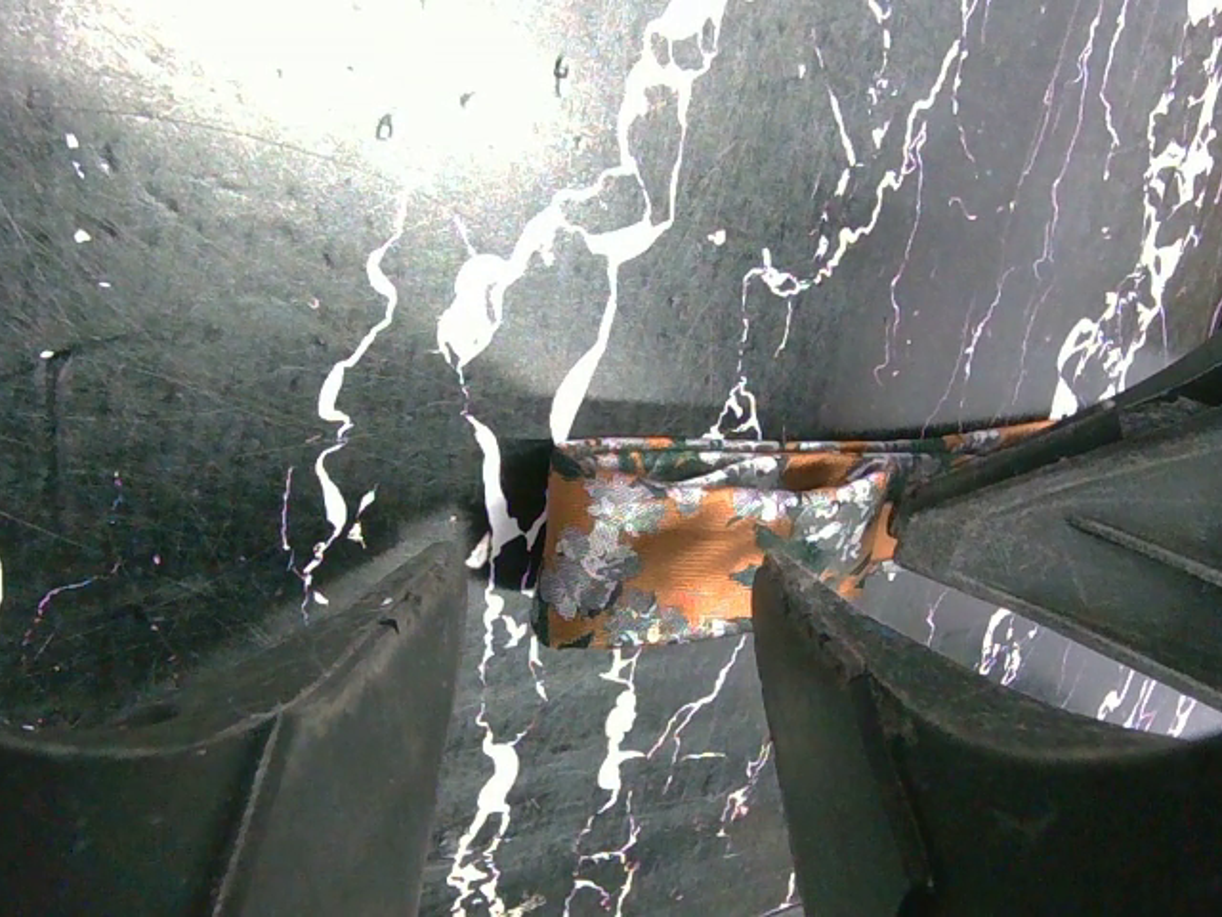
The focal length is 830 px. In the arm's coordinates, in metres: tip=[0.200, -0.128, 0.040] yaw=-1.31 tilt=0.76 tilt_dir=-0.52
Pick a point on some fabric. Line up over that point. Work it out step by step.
Fabric: pixel (671, 507)
Where the gripper would land: (590, 553)
Offset right in the picture ≈ 0.016 m
Offset up in the picture ≈ 0.007 m
Picture right, in the arm's axes = (cos(yaw), sin(yaw)) = (cos(-1.31), sin(-1.31)) = (0.258, -0.966)
Picture up, in the arm's axes = (-sin(yaw), cos(yaw)) = (0.966, 0.258)
Move = offset right × picture right + offset up × picture up = 0.016 × (0.258, -0.966) + 0.007 × (0.966, 0.258) = (0.011, -0.014) m
Target = tip + move = (0.200, -0.128) + (0.011, -0.014) = (0.211, -0.142) m
Length of the move = √(0.011² + (-0.014)²) = 0.018 m
Lined up already (within 0.02 m)? 0.018 < 0.02, so yes
